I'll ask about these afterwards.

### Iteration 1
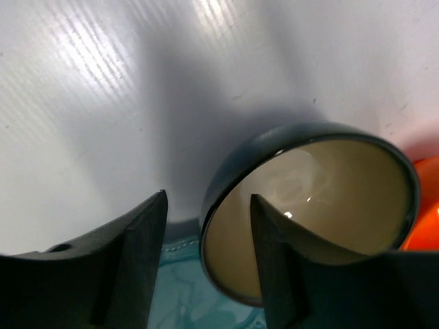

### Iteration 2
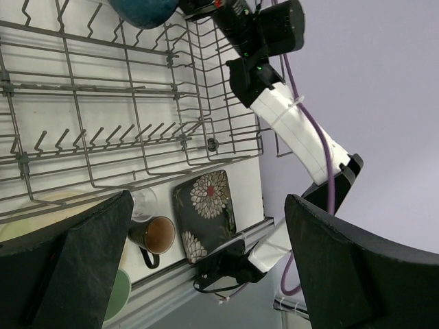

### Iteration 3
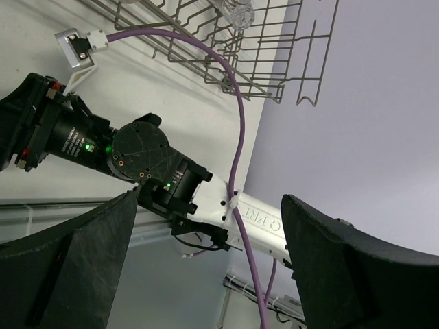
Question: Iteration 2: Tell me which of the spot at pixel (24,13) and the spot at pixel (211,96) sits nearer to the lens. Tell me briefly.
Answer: The spot at pixel (24,13), it seems.

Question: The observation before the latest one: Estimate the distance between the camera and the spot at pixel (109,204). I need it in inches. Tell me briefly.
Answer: 4.8 inches or so.

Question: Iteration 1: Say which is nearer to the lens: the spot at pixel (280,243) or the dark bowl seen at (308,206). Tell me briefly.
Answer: The spot at pixel (280,243), I think.

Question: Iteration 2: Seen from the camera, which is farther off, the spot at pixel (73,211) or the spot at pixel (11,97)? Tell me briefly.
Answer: The more distant is the spot at pixel (73,211).

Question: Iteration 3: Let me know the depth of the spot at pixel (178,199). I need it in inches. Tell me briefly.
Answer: Around 12.7 inches.

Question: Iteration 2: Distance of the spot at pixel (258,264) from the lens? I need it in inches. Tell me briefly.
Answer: It's 23.8 inches away.

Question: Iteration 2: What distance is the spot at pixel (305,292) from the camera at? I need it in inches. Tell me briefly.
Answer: Maybe 4.5 inches.

